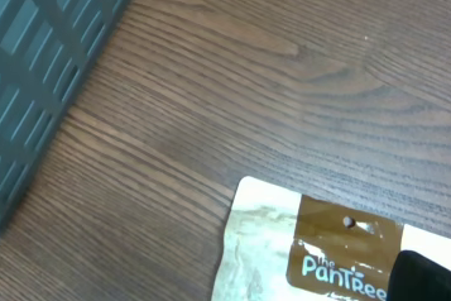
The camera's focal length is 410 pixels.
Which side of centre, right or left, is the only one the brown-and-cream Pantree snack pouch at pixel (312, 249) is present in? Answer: Right
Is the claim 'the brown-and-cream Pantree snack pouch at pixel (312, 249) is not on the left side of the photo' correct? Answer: Yes
